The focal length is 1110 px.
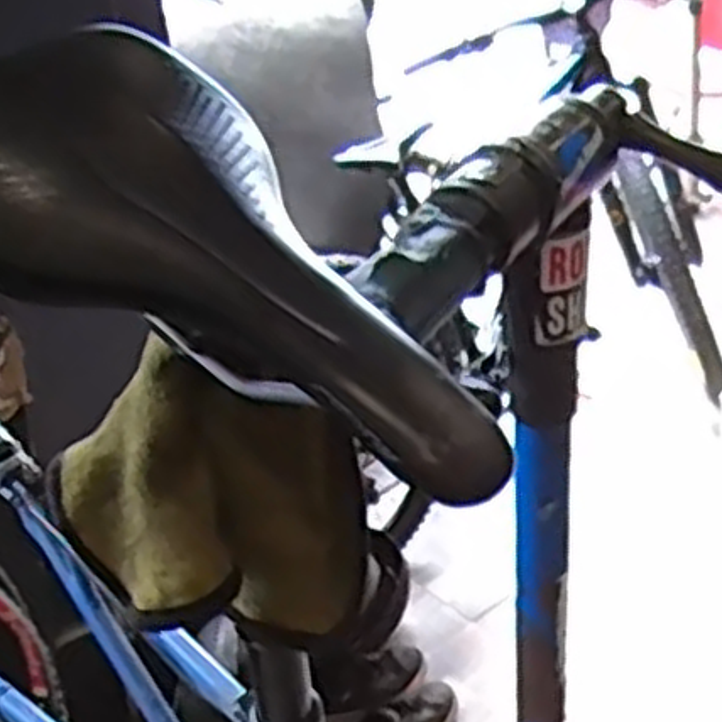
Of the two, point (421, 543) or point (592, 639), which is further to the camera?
point (421, 543)

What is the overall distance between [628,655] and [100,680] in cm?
94.9

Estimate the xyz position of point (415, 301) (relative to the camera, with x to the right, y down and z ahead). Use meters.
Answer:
(0.026, -0.028, 0.532)

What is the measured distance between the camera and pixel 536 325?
0.690m

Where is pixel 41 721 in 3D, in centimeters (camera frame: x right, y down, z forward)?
(-23.8, 26.8, 82.0)

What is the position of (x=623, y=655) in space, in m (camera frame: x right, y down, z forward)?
(0.465, 0.522, 1.977)

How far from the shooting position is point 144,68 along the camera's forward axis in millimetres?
505

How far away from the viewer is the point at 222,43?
235.5 cm

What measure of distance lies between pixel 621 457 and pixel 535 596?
1676 mm

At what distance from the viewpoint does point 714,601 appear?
6.988ft

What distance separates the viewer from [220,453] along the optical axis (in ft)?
1.473

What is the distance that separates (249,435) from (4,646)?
972 millimetres

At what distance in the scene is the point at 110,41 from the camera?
1.598 feet

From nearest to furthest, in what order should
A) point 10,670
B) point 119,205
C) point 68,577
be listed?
1. point 119,205
2. point 68,577
3. point 10,670

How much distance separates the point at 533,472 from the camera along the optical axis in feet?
2.561

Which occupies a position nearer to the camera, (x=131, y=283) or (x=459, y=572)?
(x=131, y=283)

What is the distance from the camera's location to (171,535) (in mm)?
439

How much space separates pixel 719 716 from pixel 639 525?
0.436m

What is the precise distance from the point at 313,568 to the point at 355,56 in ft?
7.327

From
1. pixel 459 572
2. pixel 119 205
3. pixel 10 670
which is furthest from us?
pixel 459 572

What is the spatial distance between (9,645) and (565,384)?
32.64 inches

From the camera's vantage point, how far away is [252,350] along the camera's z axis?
1.421ft
